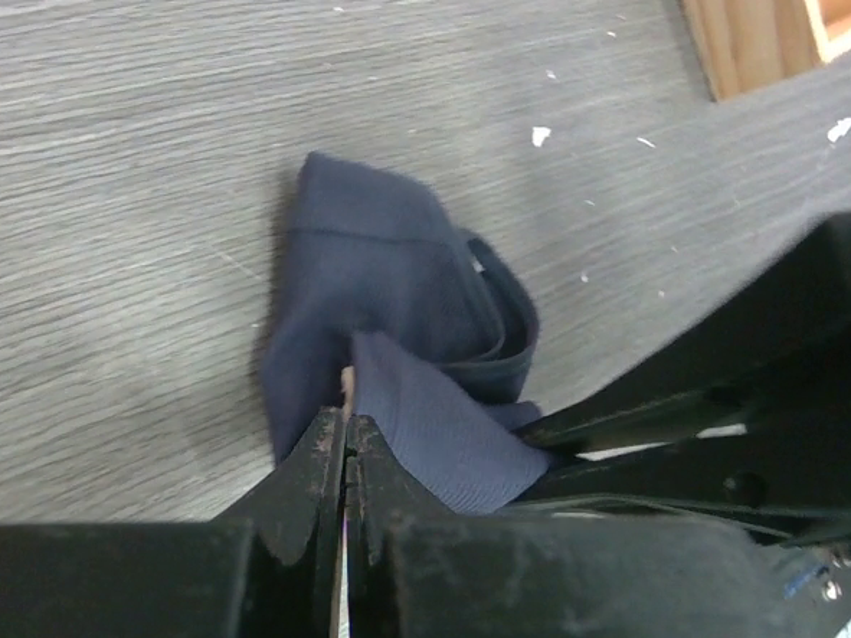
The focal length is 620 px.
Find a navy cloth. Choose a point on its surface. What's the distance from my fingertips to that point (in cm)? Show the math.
Where the fingertips would meet: pixel (342, 424), depth ≈ 14.9 cm
Navy cloth: pixel (405, 306), depth ≈ 21.1 cm
Ahead = object depth − fingertip depth = 21.1 − 14.9 = 6.2 cm
Right of the fingertips ≈ 2.0 cm
Down from the fingertips ≈ -3.3 cm
Total distance = √(ahead² + right² + down²) = √(6.2² + 2.0² + (-3.3)²) = 7.3 cm
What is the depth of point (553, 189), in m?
0.260
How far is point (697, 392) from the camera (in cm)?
15.0
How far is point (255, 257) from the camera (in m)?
0.203
